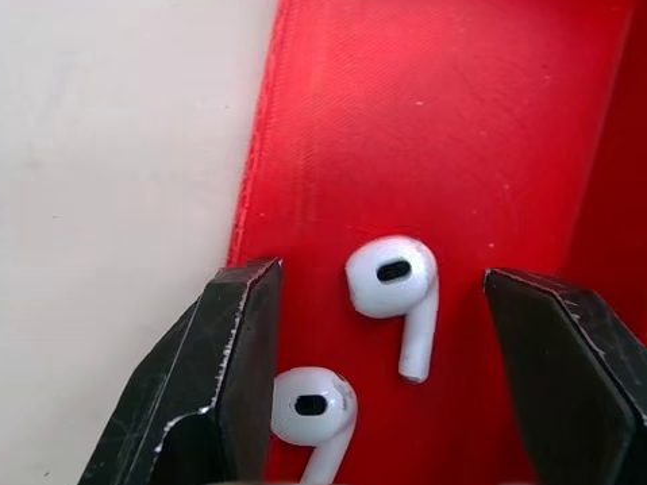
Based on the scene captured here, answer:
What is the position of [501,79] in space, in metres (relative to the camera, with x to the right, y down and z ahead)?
(0.037, -0.033, 0.107)

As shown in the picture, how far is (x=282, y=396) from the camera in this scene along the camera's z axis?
10.0 cm

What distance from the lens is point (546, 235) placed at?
0.358ft

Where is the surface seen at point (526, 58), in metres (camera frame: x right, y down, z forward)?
(0.042, -0.038, 0.107)

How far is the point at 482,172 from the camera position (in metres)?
0.11

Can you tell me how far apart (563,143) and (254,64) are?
6.5cm

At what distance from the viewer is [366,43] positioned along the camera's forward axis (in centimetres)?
10.5

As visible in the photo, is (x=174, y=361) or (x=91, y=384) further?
(x=91, y=384)

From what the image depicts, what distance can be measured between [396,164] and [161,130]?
47mm

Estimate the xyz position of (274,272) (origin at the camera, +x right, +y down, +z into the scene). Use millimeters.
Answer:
(-8, 5, 95)

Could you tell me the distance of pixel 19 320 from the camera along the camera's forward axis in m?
0.11

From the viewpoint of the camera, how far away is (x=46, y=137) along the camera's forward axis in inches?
4.18

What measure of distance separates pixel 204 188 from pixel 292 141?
0.02m

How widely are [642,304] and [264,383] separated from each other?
66mm

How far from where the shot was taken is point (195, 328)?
7.2 centimetres

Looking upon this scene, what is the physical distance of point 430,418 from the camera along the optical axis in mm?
108

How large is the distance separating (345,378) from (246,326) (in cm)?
4.0

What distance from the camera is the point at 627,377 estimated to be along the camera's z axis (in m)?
0.06

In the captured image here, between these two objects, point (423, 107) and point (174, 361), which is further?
point (423, 107)

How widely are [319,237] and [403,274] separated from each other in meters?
0.02
